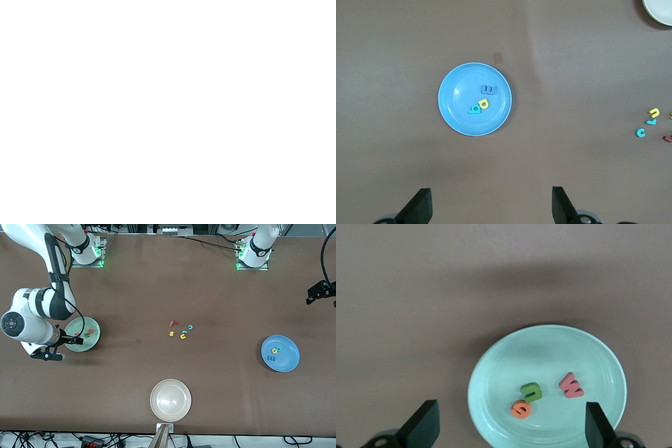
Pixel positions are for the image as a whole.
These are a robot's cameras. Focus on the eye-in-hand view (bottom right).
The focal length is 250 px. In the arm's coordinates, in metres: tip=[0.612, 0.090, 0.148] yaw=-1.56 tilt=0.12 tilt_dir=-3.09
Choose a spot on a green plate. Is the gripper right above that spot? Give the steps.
Green plate: pixel (594, 353)
Going straight down, the gripper lands at: (520, 337)
Error right in the picture ≈ 0.093 m
Error up in the picture ≈ -0.024 m
Picture right, in the arm's axes = (cos(yaw), sin(yaw)) = (cos(-1.56), sin(-1.56)) = (0.011, -1.000)
Picture up, in the arm's axes = (-sin(yaw), cos(yaw)) = (1.000, 0.011)
Move = error right × picture right + error up × picture up = 0.093 × (0.011, -1.000) + (-0.024) × (1.000, 0.011) = (-0.023, -0.093) m
Goal = tip + move = (0.612, 0.090) + (-0.023, -0.093) = (0.589, -0.003) m
Distance to move = √((-0.023)² + (-0.093)²) = 0.096 m
Lined up (within 0.02 m)? 0.096 ≥ 0.02, so no
